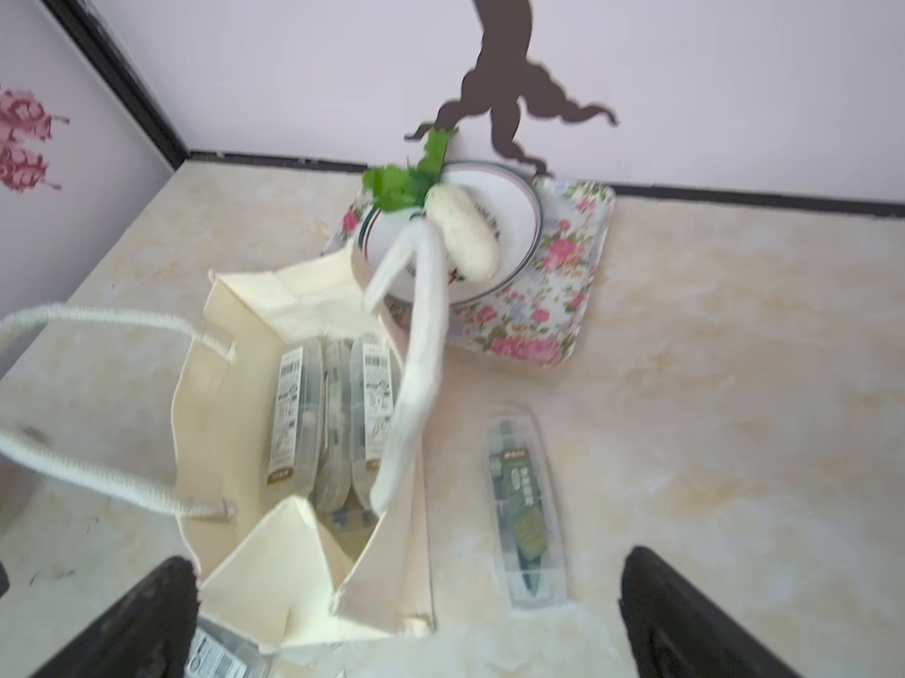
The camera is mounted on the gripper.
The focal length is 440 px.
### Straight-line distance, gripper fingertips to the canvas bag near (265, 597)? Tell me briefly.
Around 20.1 cm, I'd say.

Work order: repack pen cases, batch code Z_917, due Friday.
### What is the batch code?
Z_917

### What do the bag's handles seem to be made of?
White rope or cord

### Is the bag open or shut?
The bag is open at the top.

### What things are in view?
Bag with rope handles, clear plastic cases, plate, floral tray, white vegetable with green leaves, gripper fingers

